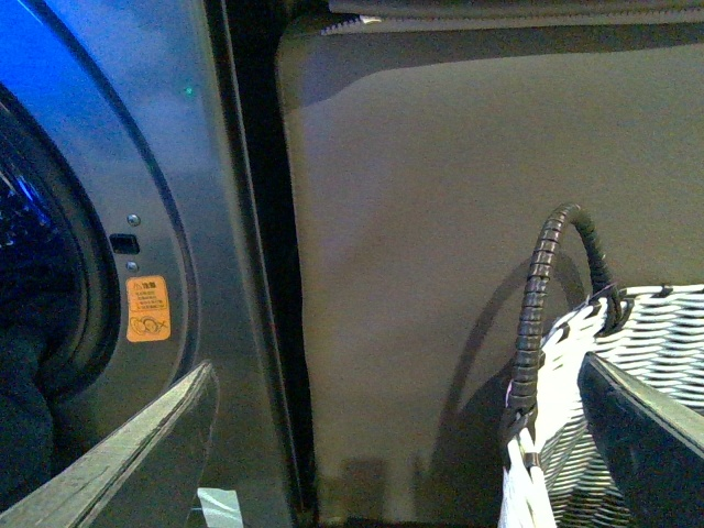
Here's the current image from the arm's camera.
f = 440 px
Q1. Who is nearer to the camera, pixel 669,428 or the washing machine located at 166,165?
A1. pixel 669,428

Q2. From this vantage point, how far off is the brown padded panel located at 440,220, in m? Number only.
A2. 0.285

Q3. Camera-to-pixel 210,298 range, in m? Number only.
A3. 0.317

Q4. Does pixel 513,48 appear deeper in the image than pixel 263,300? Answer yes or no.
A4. No

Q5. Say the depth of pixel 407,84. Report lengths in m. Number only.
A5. 0.246

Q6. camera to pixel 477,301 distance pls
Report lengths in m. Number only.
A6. 0.312

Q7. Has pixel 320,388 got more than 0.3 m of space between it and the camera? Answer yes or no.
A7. Yes

